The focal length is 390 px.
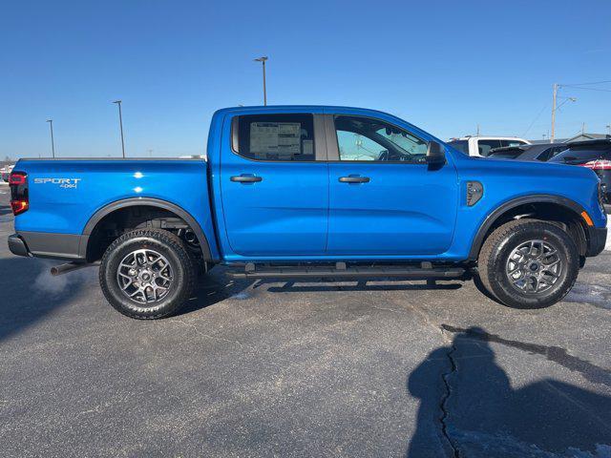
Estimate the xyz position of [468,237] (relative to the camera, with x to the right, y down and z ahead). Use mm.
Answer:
(1551, 77, 3701)

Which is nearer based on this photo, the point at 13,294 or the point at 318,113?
the point at 318,113

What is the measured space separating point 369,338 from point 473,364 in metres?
0.80

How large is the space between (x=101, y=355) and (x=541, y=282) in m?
4.00

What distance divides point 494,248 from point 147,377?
3.18m

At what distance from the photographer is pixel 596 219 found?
3754 millimetres

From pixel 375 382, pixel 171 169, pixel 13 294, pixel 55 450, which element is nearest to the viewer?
pixel 55 450

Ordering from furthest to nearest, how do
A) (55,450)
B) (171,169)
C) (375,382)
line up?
(171,169) > (375,382) > (55,450)

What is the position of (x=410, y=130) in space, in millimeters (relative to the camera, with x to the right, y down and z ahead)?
(1018, -963, 3783)

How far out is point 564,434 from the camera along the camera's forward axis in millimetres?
2084

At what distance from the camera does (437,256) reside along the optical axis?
12.4ft

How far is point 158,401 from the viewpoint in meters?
2.45

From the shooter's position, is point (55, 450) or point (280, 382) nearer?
point (55, 450)

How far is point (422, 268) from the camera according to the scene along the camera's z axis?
12.3 feet

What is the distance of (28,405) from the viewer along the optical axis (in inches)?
94.6

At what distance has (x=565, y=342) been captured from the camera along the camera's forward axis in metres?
3.14

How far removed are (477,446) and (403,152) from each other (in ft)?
8.53

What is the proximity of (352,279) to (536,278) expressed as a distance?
178 centimetres

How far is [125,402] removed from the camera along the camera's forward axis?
2434 millimetres

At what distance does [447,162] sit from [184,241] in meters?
2.69

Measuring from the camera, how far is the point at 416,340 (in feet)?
10.5

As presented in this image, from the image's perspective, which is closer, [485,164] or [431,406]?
[431,406]

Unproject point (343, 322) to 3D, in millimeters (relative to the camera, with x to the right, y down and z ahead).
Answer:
(345, 860, 3553)
